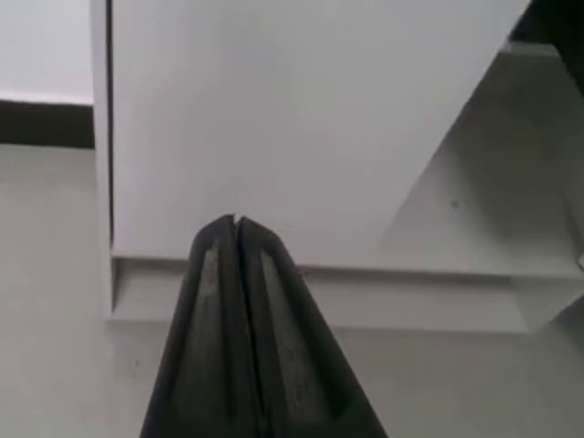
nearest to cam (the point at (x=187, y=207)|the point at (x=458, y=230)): the point at (x=187, y=207)
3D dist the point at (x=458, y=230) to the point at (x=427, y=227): 1 inch
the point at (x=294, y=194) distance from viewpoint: 17 inches
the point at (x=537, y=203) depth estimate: 24 inches
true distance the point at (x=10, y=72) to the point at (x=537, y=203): 21 inches
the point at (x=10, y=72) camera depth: 23 inches
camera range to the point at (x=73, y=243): 23 inches
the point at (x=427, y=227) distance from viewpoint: 22 inches
